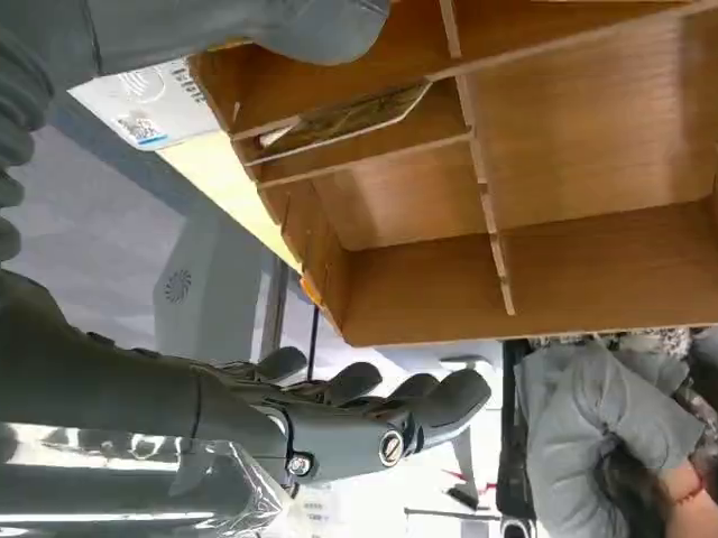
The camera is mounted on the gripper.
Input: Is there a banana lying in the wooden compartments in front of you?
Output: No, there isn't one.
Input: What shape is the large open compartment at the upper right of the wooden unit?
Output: Roughly rectangular
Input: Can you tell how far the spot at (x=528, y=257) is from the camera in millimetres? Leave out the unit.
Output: 258
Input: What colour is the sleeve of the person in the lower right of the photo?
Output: The person's sleeve is grey.
